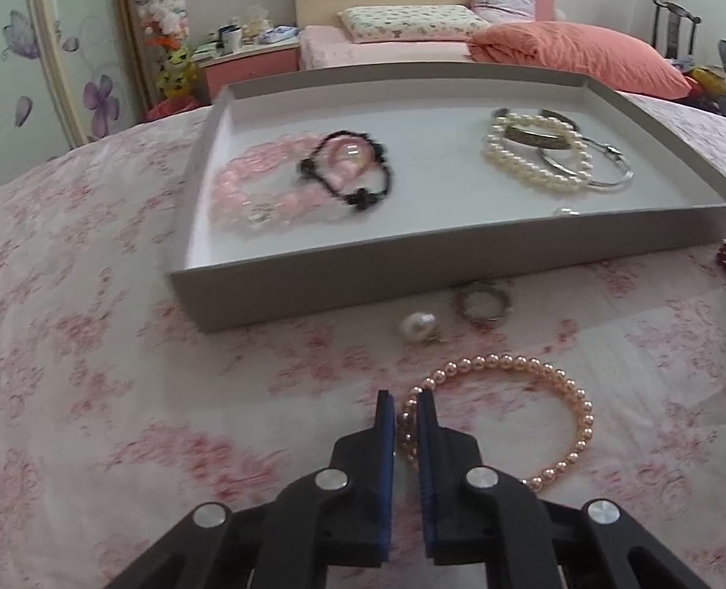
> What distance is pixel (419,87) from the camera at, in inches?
11.2
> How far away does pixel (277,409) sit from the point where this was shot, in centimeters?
13.1
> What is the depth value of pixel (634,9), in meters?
1.773
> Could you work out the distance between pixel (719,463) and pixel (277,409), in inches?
6.9
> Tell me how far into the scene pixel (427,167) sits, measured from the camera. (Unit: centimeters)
22.3
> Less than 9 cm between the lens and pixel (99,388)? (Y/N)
N
